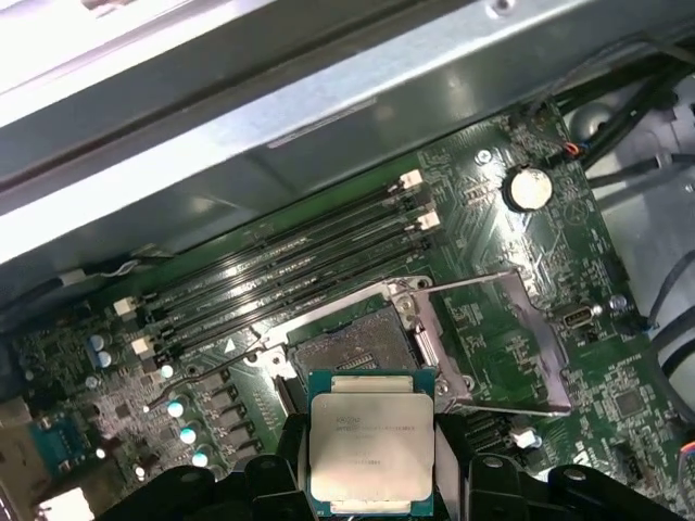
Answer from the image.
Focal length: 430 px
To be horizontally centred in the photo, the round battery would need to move left.
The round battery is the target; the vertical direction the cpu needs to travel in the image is up.
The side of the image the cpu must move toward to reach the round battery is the right.
